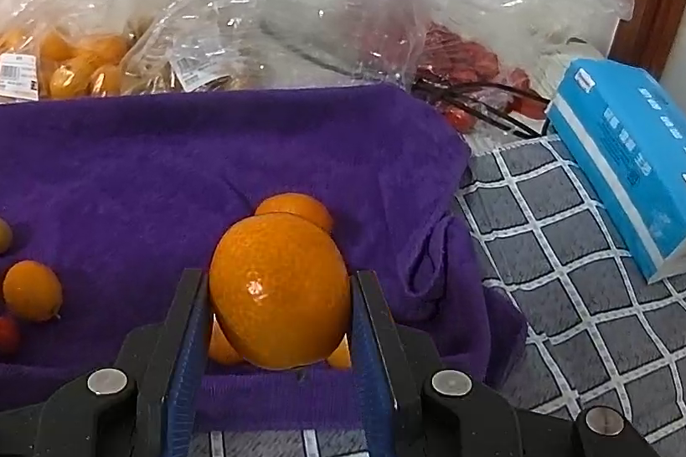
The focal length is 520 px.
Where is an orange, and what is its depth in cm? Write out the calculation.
Position in the image: (276, 269)
Opposite edges: (270, 213), (289, 368)
Size in pixels = √((289 - 270)² + (368 - 213)²) = 156 px
Real size ≈ 3.4 cm
Depth = focal length × real size / size in pixels = 520 × 3.4 / 156 = 11.3 cm
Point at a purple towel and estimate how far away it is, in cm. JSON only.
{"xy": [123, 193], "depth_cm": 32.0}
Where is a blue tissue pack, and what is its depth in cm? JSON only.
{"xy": [672, 197], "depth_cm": 23.1}
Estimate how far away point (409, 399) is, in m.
0.073
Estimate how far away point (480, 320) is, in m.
0.216
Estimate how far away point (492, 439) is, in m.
0.063
